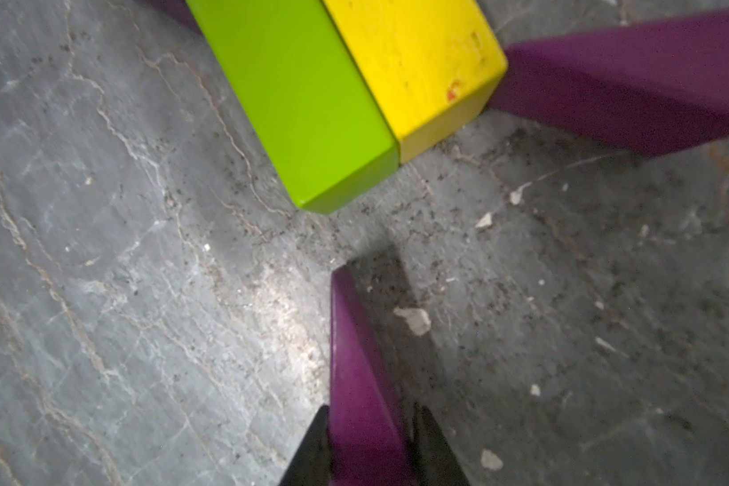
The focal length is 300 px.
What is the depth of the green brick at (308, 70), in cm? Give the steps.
Actual size ≈ 2.9 cm
Opposite edges: (242, 106), (347, 50)
Apparent size = sqrt((347 - 242)^2 + (106 - 50)^2) = 119 px
Distance = focal length * actual size / apparent size = 300 * 2.9 / 119 = 7.3 cm
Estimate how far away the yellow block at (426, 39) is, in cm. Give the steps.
Actual size ≈ 3.0 cm
Opposite edges: (361, 71), (481, 13)
Apparent size = sqrt((481 - 361)^2 + (71 - 13)^2) = 133 px
Distance = focal length * actual size / apparent size = 300 * 3.0 / 133 = 6.8 cm
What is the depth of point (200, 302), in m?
0.109
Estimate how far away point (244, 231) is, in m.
0.107
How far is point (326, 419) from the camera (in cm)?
8.5
